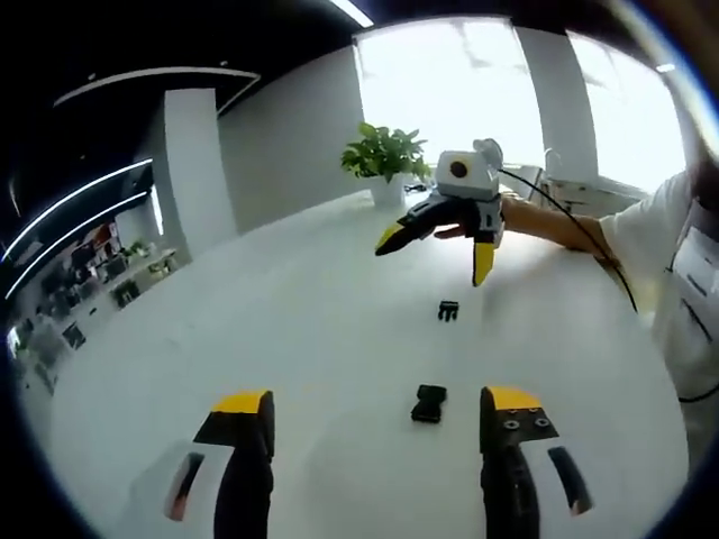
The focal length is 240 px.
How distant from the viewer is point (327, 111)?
82.49 inches

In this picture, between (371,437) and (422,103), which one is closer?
(371,437)

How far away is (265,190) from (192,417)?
333.6cm

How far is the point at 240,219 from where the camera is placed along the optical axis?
3269 mm

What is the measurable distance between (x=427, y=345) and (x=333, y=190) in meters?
2.626

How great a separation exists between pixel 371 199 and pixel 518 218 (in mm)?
971

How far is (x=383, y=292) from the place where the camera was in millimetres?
306

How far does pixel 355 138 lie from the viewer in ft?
7.067

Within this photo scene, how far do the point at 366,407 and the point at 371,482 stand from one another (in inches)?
2.37

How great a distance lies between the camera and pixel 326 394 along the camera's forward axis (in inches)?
6.76

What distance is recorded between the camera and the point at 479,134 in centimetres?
170.2

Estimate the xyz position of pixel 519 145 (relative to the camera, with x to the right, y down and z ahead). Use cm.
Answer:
(136.7, -124.9, 159.3)

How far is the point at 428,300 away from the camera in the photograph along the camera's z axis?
0.273 m

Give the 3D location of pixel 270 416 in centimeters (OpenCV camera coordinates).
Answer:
(-4.6, 6.2, 9.1)

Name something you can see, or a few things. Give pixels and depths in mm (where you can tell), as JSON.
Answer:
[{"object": "white table", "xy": [281, 337], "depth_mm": 249}, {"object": "potted plant", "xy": [382, 152], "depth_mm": 818}, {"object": "black cable", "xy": [594, 241]}]

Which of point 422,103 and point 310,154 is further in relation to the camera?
point 310,154

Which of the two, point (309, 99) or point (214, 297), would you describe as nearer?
point (214, 297)

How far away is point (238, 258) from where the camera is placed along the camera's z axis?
59.8 centimetres
